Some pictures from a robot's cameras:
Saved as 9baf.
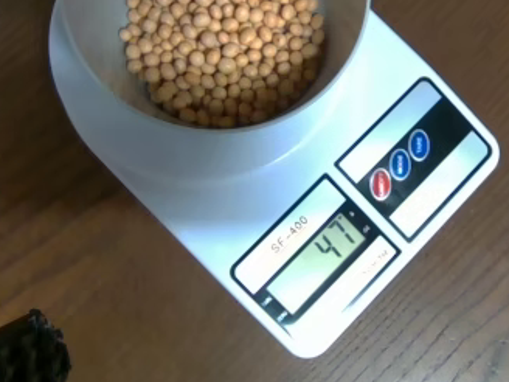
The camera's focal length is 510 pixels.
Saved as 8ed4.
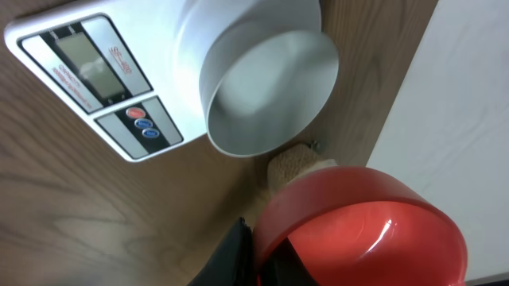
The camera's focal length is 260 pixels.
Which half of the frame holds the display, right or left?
left

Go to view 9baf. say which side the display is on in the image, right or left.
right

